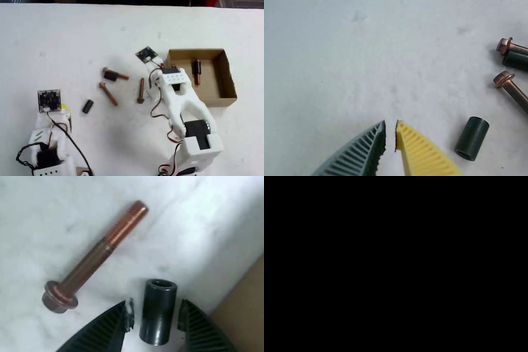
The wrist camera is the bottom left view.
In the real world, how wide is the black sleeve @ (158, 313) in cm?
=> 1.8 cm
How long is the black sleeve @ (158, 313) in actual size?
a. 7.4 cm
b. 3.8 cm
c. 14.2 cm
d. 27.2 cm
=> b
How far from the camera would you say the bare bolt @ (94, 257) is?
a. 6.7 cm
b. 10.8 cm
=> b
